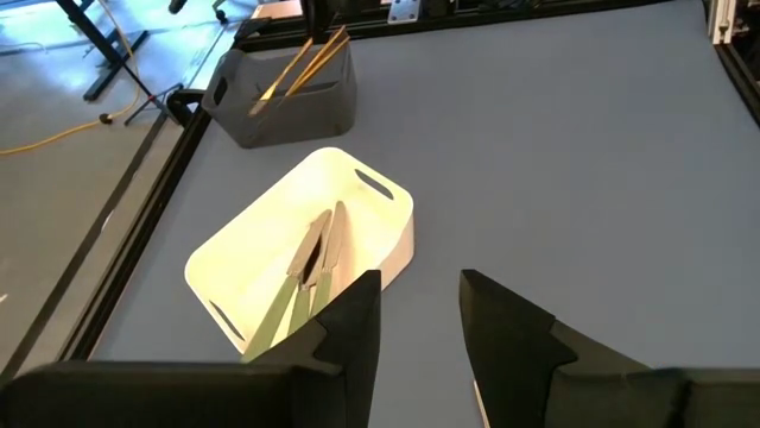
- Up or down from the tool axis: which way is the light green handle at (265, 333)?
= down
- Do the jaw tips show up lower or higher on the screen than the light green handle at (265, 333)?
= higher
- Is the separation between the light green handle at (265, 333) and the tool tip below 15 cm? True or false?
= false
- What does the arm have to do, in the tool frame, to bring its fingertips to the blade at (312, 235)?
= left 8.8 cm; down 10.5 cm; forward 28.9 cm
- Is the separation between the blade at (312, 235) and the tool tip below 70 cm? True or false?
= true
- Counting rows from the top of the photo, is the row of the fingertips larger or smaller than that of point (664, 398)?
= smaller
